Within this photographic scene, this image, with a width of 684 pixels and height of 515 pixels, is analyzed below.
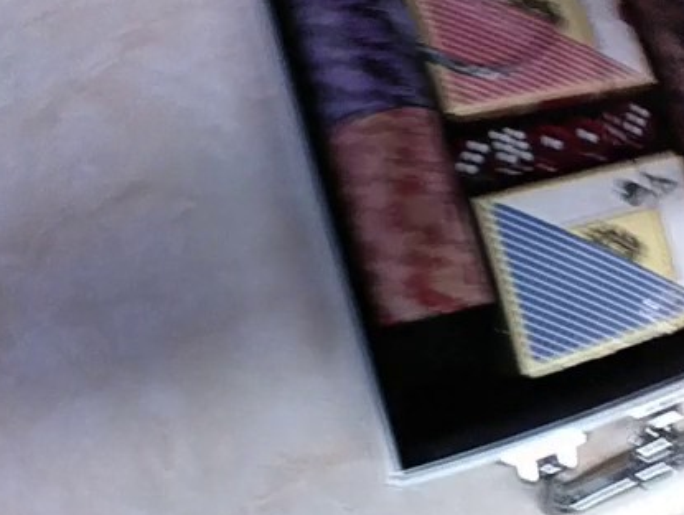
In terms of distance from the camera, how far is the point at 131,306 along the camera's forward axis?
8.68 inches

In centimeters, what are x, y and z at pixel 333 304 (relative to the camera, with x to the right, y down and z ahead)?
(-0.3, 1.8, 22.0)

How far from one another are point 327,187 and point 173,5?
125mm

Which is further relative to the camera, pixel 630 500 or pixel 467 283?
pixel 630 500

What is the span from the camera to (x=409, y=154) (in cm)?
18.4

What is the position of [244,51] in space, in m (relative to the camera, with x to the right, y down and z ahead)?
(-0.041, -0.088, 0.237)

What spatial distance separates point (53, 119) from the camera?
233mm

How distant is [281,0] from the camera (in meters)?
0.21

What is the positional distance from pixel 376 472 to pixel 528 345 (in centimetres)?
7.5

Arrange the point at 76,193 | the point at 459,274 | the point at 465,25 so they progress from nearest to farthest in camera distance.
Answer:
the point at 459,274 → the point at 465,25 → the point at 76,193

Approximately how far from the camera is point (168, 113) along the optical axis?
23.3cm

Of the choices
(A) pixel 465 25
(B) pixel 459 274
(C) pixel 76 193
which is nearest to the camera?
(B) pixel 459 274

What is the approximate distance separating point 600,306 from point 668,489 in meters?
0.09

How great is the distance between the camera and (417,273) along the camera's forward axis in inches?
7.00

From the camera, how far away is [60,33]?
0.24 meters

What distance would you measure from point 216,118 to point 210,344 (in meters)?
0.09

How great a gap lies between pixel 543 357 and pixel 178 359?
136 mm

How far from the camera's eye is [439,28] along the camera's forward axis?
20.7 cm

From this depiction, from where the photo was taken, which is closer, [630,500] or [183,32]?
[630,500]

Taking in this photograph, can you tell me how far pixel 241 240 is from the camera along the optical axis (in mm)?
224

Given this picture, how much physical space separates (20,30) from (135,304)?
0.15 meters

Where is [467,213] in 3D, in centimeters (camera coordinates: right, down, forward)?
(4.2, -1.5, 19.4)

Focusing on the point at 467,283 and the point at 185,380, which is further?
the point at 185,380
